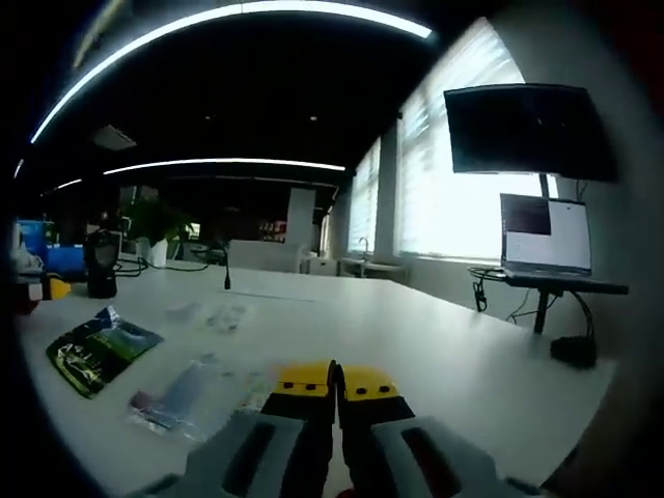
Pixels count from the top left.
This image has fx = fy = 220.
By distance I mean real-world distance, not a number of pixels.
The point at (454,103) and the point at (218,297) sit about 97.4 cm from each other.
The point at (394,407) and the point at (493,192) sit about 134.3 cm from each other.
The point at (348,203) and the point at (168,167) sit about 411.8 cm from each other.
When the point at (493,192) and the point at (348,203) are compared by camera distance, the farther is the point at (348,203).
